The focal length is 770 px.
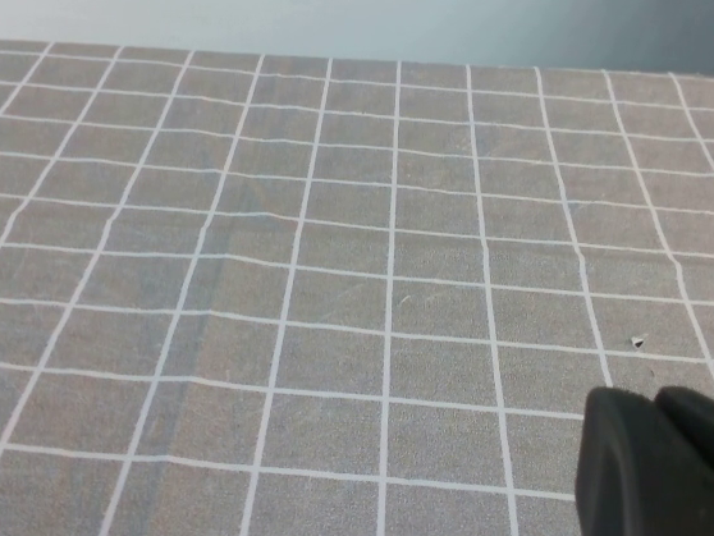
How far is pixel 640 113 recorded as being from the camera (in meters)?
0.59

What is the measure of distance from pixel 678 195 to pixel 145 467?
0.37m

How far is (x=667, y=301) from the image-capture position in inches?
17.05

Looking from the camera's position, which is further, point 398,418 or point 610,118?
point 610,118

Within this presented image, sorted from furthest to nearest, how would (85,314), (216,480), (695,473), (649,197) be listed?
(649,197)
(85,314)
(216,480)
(695,473)

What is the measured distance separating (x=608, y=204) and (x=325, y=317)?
0.686 ft

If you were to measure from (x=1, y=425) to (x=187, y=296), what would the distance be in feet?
0.37

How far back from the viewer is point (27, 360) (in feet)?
1.28

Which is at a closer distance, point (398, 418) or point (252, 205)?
point (398, 418)

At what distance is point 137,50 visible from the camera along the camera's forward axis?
2.170ft

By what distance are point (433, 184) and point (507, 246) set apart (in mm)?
76

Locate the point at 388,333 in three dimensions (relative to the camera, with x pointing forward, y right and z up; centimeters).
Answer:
(40.9, 1.7, -3.5)

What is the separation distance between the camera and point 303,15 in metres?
0.74

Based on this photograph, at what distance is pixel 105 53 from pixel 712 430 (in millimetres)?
646

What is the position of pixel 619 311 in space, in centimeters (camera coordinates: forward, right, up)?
(42.6, 14.4, -2.4)

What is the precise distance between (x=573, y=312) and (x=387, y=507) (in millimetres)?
161

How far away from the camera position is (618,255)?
46.2cm

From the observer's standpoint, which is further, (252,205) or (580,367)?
(252,205)

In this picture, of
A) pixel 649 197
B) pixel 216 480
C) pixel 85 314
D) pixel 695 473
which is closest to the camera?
pixel 695 473

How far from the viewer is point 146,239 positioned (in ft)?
1.53

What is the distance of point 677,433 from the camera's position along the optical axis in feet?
0.33

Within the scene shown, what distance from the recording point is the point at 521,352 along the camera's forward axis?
40.0 cm

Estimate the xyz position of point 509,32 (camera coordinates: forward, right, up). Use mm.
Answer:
(747, 146, 225)
